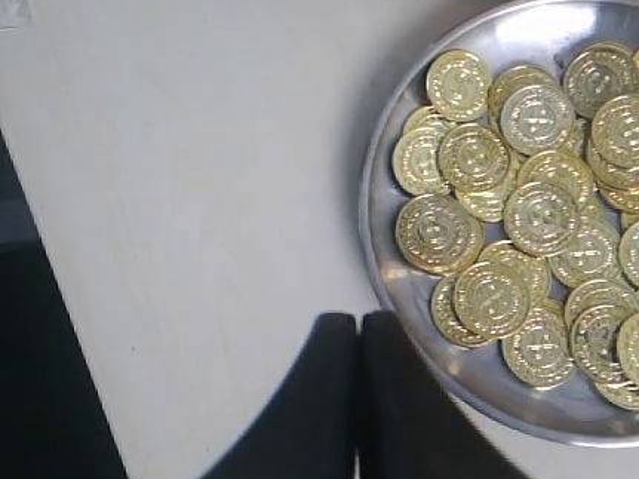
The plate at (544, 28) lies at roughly 35.6 centimeters from the camera.
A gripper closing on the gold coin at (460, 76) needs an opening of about 3.0 centimeters.
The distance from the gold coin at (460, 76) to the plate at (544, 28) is 4.8 centimeters.
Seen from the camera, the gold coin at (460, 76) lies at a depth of 35.3 centimeters.
